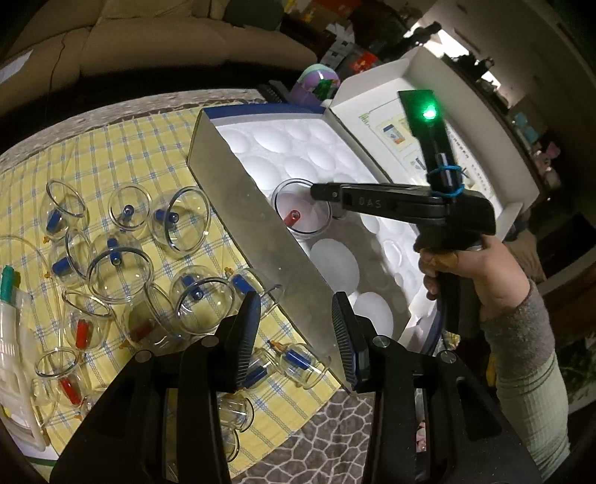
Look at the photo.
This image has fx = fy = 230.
Question: What depth does the camera see the yellow checked cloth at pixel column 148, row 148 at in millimetres? Answer in JSON.
Answer: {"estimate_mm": 286}

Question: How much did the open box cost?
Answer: I can't tell what the box cost from the photo.

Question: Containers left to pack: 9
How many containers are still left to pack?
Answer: There are 9 containers left to pack.

Question: Which is at less depth: the box lid at pixel column 386, row 102 or the point at column 370, row 410? Answer in JSON.
Answer: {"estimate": "point at column 370, row 410"}

Question: So how far is the box lid at pixel column 386, row 102 from the yellow checked cloth at pixel column 148, row 148 in millimetres? Answer in JSON.
Answer: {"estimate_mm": 464}

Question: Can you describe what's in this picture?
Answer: A hand holds a black gripping device by a clear round container over an open box, next to a table with a yellow checked cover and more clear containers with blue or red pieces in them.

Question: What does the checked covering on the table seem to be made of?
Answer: Fabric or a cloth-like material

Question: What is the true 3D distance from the point at column 118, row 262 to the point at column 230, row 344 in millimetres? Answer in JSON.
Answer: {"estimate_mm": 203}

